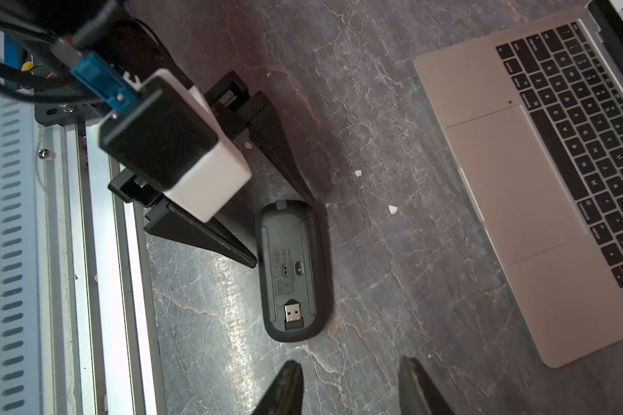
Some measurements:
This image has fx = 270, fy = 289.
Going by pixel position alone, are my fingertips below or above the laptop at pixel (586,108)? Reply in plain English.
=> In the image, the fingertips are below the laptop at pixel (586,108).
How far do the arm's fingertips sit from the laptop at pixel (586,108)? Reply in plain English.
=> Distance from the fingertips to the laptop at pixel (586,108): 357 millimeters.
